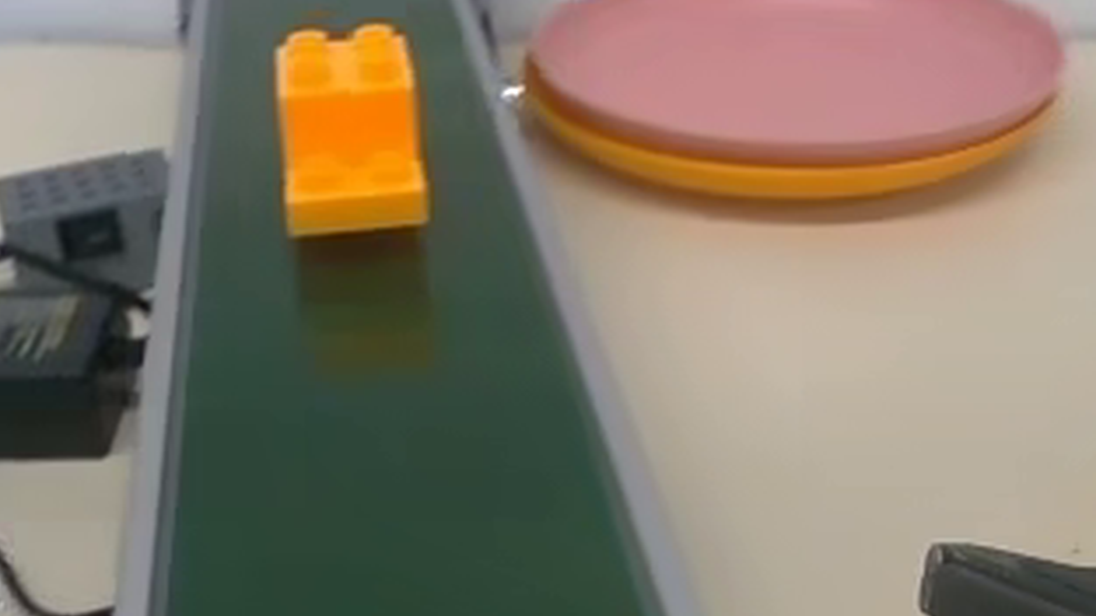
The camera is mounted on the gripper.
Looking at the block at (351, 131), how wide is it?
37 millimetres
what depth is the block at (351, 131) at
352 millimetres
